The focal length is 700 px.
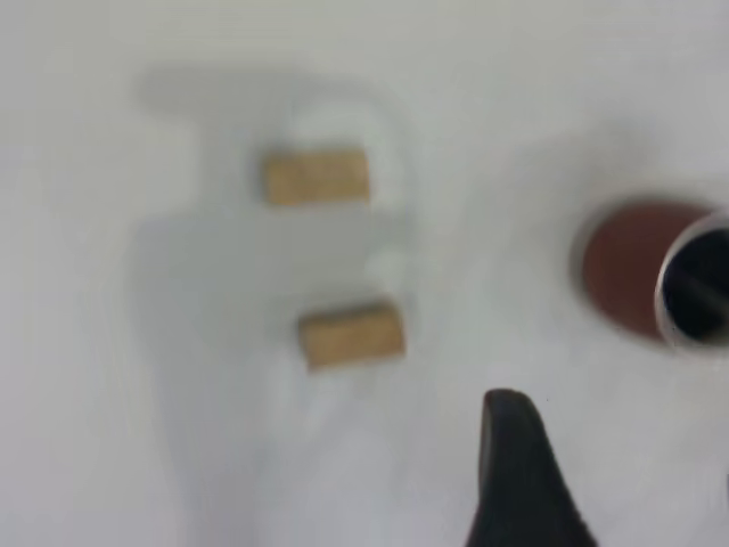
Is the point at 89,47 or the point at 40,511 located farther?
the point at 40,511

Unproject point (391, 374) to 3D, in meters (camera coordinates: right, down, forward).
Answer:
(0.012, 0.060, 0.450)

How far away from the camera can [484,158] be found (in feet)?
1.419

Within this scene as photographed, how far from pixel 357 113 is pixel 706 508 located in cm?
36.8

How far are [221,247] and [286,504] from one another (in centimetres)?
17.3

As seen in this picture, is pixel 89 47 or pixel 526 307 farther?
pixel 526 307

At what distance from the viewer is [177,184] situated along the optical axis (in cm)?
41.1

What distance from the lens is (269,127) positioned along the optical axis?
41.2cm

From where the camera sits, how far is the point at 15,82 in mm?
390

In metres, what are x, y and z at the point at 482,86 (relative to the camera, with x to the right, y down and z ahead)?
(0.067, -0.119, 0.424)

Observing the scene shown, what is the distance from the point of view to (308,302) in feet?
1.427

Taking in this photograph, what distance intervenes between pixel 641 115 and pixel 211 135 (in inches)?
10.44

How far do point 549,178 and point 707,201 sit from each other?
10.8 cm

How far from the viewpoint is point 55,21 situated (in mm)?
387

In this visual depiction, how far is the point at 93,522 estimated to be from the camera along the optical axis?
1.453ft

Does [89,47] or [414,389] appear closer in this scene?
[89,47]

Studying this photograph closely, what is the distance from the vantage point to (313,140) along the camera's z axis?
0.416 m

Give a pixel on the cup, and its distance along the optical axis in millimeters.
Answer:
(627, 269), 399 millimeters
